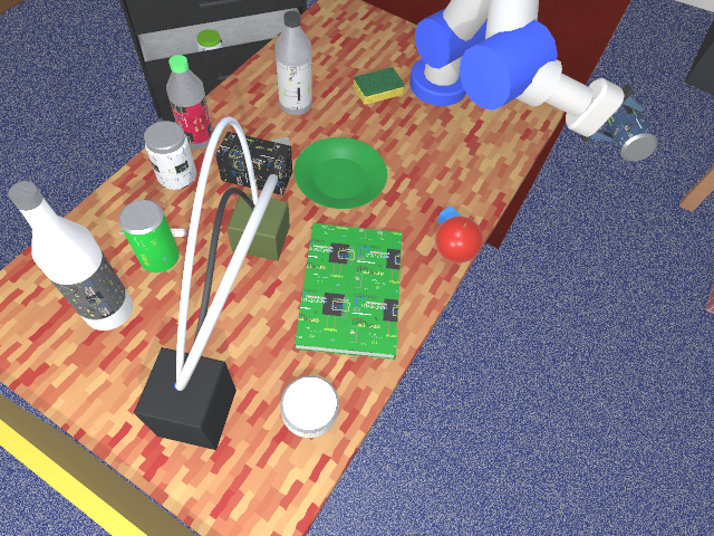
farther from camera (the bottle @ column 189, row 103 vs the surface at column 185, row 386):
The bottle @ column 189, row 103.
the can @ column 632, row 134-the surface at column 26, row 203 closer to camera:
The surface at column 26, row 203.
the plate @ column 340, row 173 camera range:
105 centimeters.
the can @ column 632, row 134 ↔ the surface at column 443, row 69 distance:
42 centimeters.
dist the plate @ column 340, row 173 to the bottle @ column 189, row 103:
30 centimeters.
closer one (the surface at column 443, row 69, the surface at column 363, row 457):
The surface at column 443, row 69.
